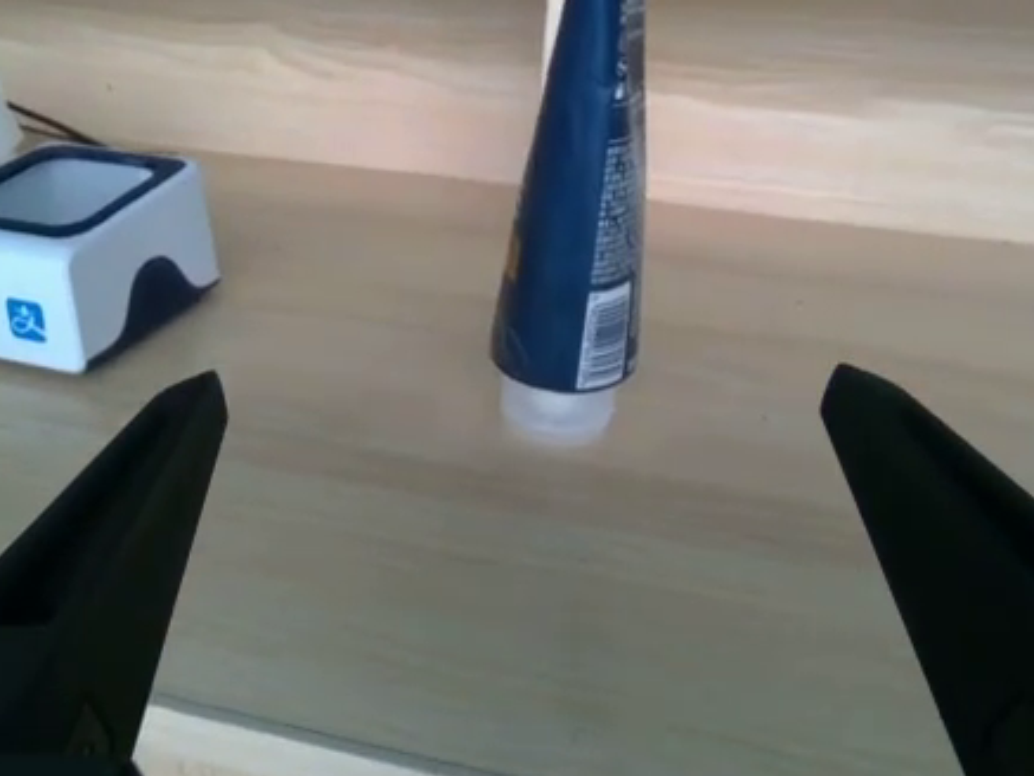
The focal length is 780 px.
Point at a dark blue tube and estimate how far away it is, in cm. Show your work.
Position in the image: (566, 306)
Edges: (521, 193), (641, 199)
Span in the image = sqrt((641 - 521)^2 + (199 - 193)^2) = 120 px
True span: about 4.0 cm
Distance from the camera = focal length * true span / span in the image = 780 * 4.0 / 120 = 26.0 cm
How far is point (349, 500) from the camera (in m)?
0.281
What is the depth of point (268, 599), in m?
0.239
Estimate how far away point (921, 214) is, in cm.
54.0
